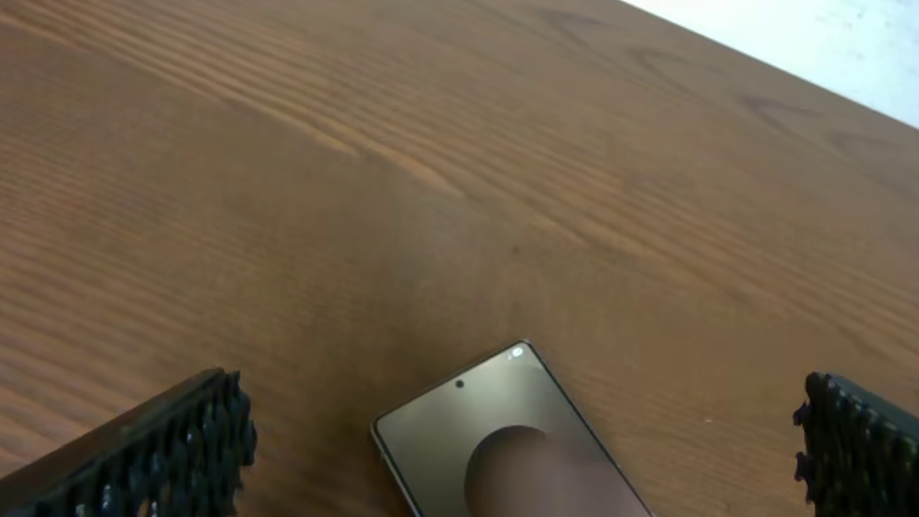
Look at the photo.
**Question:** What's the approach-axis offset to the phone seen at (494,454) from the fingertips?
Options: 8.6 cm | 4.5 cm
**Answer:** 8.6 cm

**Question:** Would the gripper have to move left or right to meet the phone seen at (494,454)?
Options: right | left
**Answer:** left

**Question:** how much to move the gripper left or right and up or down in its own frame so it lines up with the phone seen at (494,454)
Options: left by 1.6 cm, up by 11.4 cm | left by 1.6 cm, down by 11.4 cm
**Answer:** left by 1.6 cm, down by 11.4 cm

